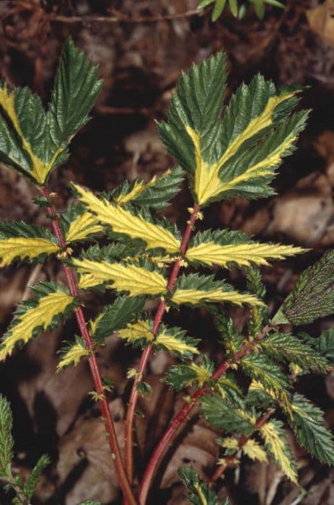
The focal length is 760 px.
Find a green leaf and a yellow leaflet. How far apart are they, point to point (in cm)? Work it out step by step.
Green leaf: pixel (195, 110), depth ≈ 34.8 cm
Yellow leaflet: pixel (239, 253), depth ≈ 35.0 cm
Gap in the image plane ≈ 6.9 cm
Depth gap = 35.0 - 34.8 = 0.2 cm
Total distance = sqrt(gap in the image plane^2 + depth gap^2) = sqrt(6.9^2 + 0.2^2) = 6.9 cm
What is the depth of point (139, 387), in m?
0.378
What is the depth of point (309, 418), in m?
0.364
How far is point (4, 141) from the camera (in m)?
0.358
